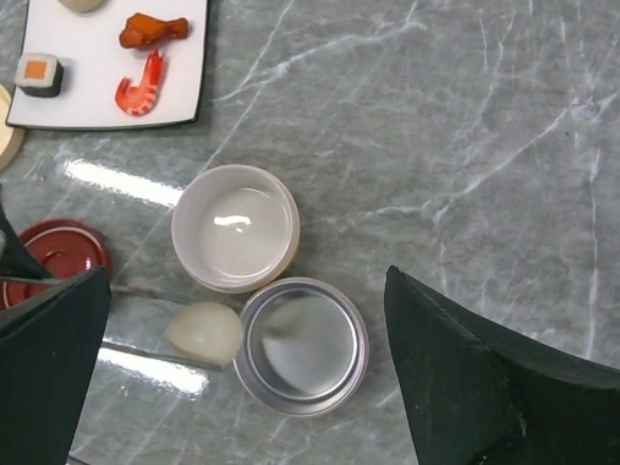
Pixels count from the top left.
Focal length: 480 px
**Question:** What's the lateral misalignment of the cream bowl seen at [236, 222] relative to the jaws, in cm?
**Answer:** The off-center distance of the cream bowl from the gripper centerline is 2.0 cm to the left.

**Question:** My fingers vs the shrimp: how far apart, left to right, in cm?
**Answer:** The left/right gap between the gripper fingers and the shrimp measures 12.6 cm to the left.

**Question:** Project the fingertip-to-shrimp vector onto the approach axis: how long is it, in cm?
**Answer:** Ignoring sideways offset, the shrimp is ahead of the fingertips along the gripper's axis by 33.0 cm.

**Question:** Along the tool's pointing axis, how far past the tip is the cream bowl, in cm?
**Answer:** The axial distance from the jaws to the cream bowl is 21.5 cm.

